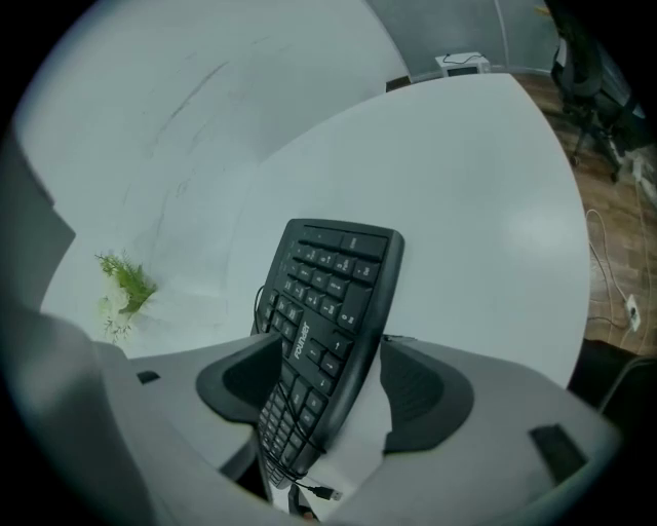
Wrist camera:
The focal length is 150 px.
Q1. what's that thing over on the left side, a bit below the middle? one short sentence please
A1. it's a green plant with some white on it.

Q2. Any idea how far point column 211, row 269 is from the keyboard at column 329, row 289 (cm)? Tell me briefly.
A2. About 42 cm.

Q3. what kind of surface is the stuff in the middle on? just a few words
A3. a smooth white tabletop

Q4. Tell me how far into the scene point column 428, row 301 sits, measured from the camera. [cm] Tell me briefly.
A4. Looks like 11 cm.

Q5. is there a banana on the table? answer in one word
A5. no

